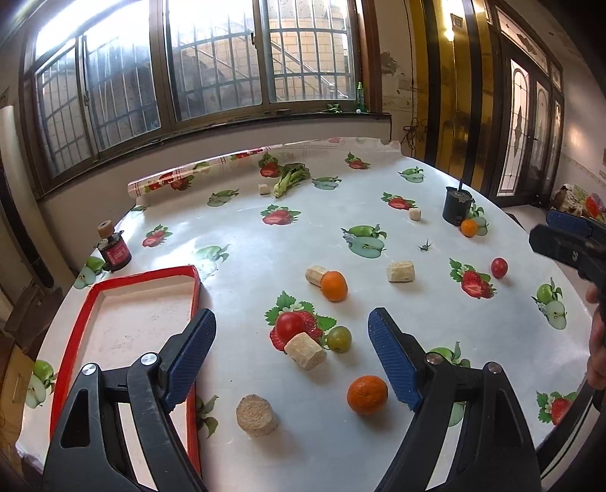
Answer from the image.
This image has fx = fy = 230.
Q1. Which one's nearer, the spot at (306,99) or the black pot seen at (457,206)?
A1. The closer one is the black pot seen at (457,206).

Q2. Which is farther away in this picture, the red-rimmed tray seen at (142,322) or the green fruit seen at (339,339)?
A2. The red-rimmed tray is the farther one.

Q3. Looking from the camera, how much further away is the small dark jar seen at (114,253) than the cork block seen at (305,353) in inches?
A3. by 5.7 in

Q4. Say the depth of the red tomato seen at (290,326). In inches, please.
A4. Its depth is about 9.0 in.

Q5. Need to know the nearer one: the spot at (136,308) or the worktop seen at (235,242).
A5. The nearer one is the spot at (136,308).

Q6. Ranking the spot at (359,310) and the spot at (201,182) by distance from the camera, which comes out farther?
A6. The spot at (201,182), by depth.

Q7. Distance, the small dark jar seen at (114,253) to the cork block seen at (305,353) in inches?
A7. They're about 15.1 in apart.

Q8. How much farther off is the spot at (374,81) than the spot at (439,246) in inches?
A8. About 29.9 in further away.

